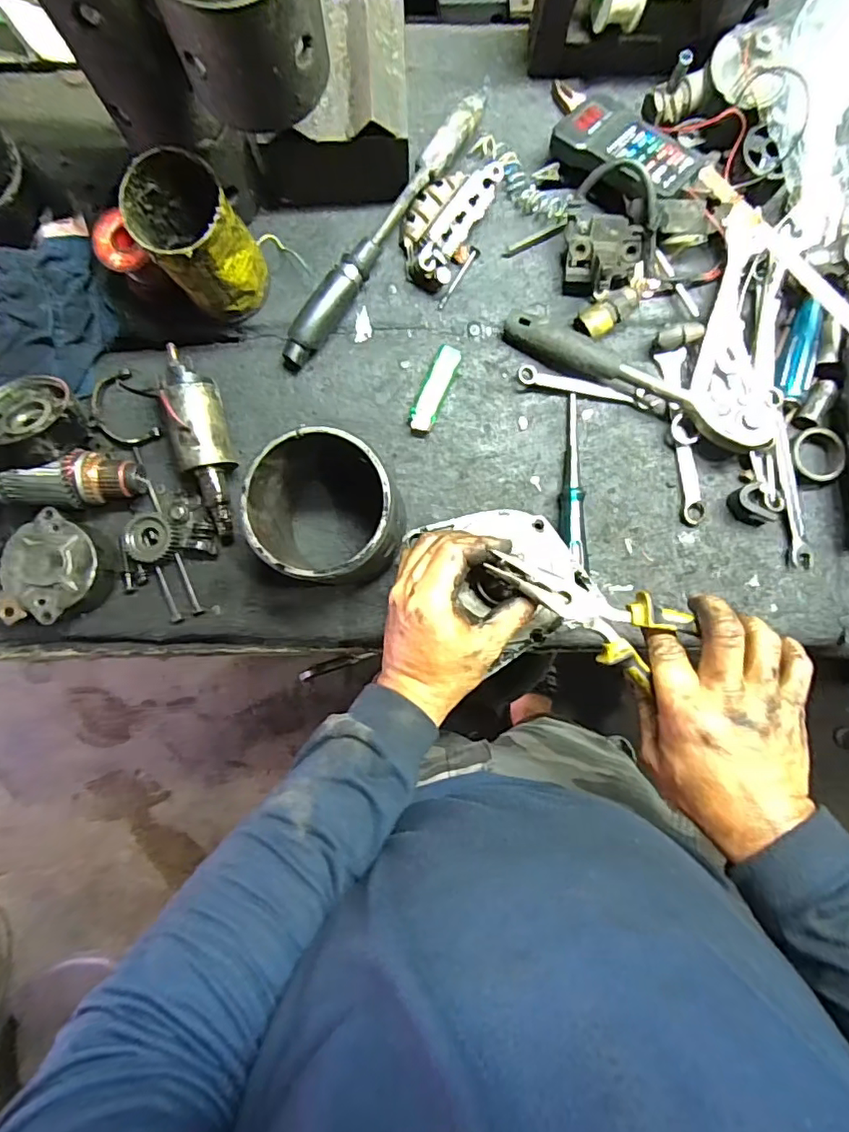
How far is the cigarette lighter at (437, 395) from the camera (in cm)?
49.9
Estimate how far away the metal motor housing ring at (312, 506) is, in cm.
44.4
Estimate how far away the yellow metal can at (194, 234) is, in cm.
45.3
